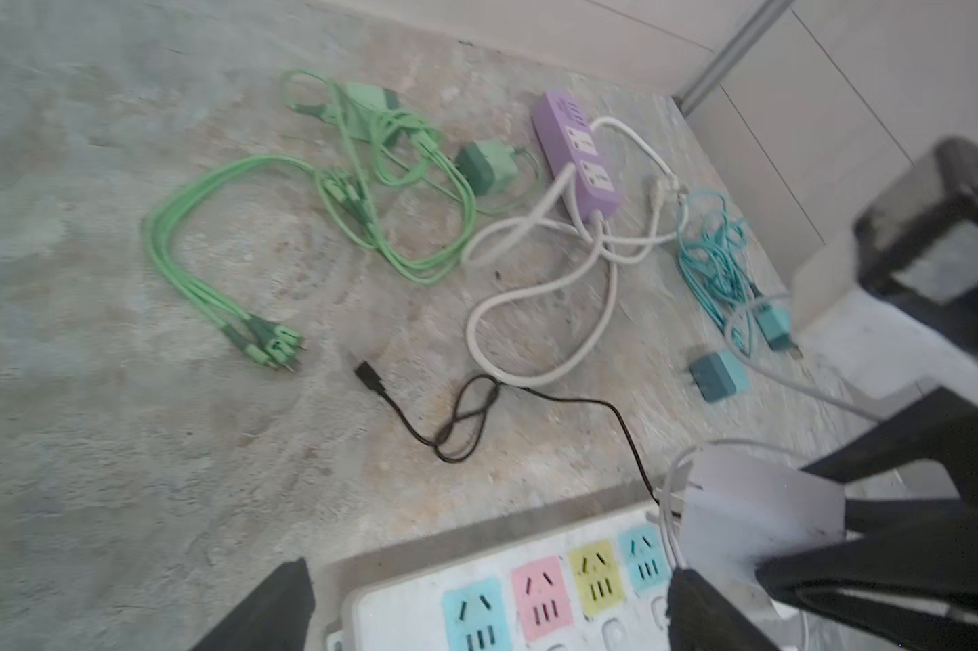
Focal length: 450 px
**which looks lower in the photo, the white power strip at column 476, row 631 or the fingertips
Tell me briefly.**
The white power strip at column 476, row 631 is lower in the photo.

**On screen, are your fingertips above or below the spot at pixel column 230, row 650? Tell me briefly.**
The fingertips appear above the spot at pixel column 230, row 650 in the photo.

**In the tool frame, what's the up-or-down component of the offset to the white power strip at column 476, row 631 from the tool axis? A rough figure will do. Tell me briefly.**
Looks like 15 centimeters down.

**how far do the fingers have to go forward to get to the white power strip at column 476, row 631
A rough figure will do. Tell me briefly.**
8 centimeters forward.

